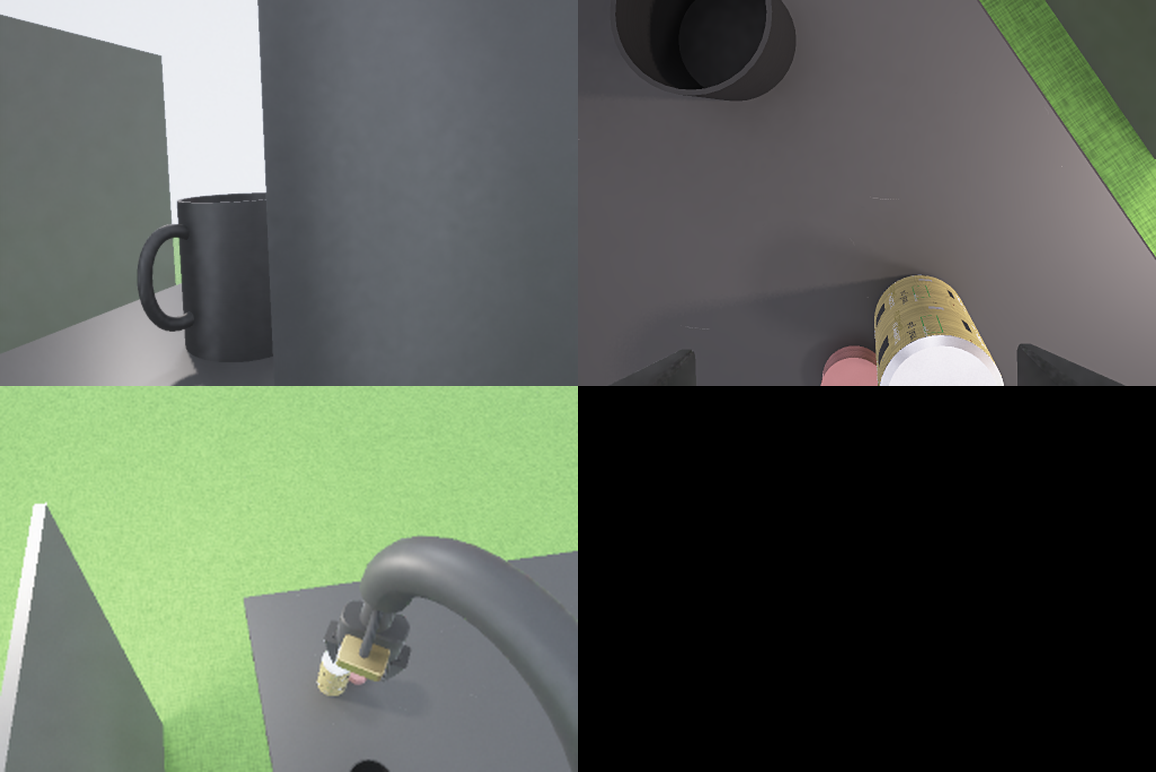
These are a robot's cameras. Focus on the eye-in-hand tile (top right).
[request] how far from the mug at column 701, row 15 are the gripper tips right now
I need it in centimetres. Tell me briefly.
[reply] About 32.2 cm straight-line.
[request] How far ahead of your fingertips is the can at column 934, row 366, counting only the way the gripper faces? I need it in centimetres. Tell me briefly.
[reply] Roughly 14.5 cm.
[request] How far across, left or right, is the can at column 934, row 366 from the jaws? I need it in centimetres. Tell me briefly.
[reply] 4.2 cm right.
